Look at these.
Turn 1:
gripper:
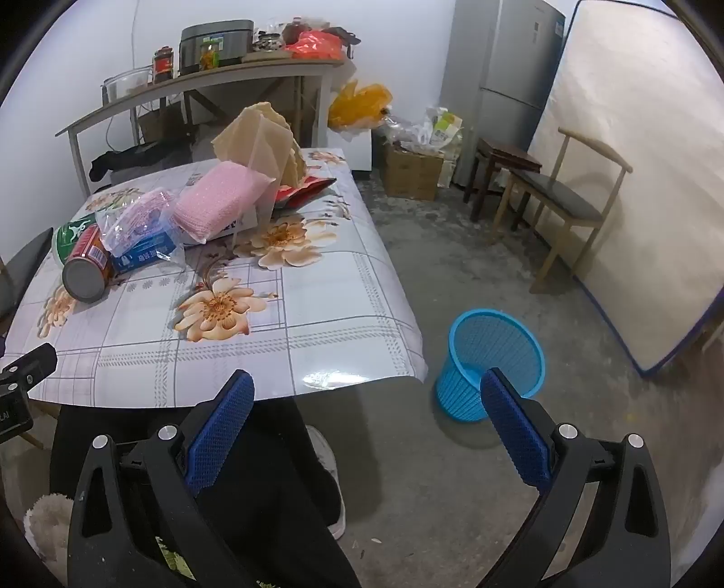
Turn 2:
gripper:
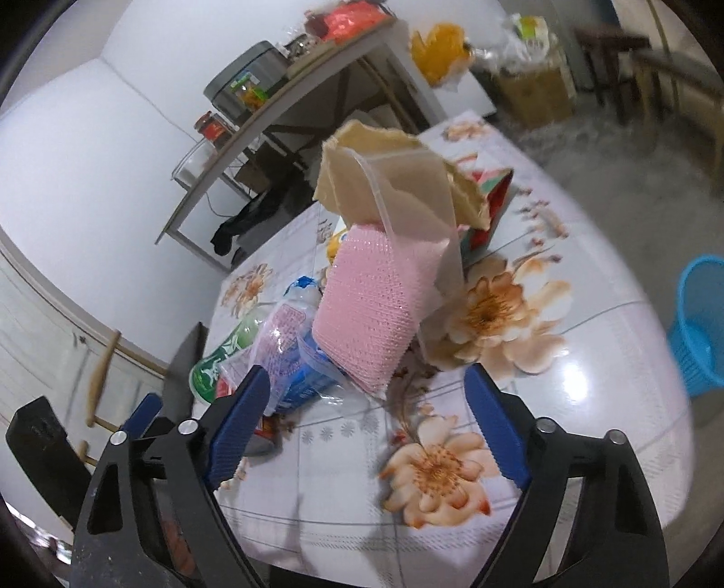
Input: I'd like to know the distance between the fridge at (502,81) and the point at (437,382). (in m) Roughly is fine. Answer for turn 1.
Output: 1.8 metres.
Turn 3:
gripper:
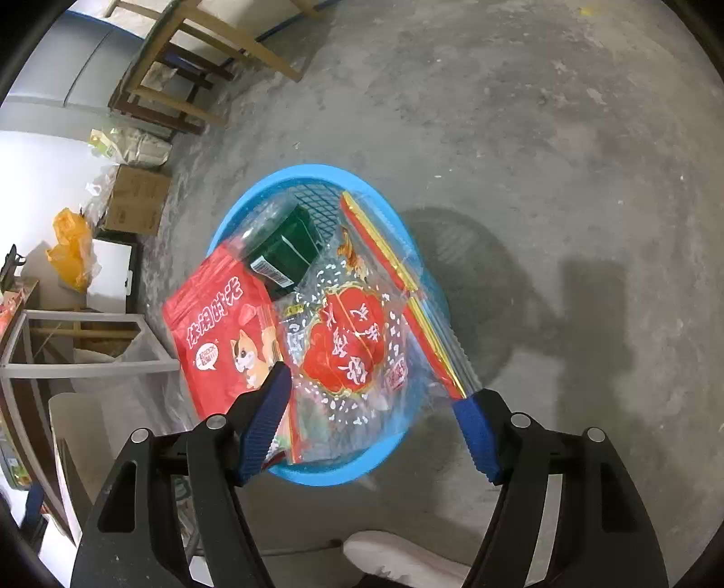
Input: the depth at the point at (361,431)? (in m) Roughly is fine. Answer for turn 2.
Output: 0.2 metres.
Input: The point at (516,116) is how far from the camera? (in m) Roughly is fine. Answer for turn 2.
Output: 1.1 metres.
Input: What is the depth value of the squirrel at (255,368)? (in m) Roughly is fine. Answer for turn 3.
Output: 0.2 metres.
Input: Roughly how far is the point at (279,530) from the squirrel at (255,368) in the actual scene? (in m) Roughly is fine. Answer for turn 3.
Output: 0.7 metres.
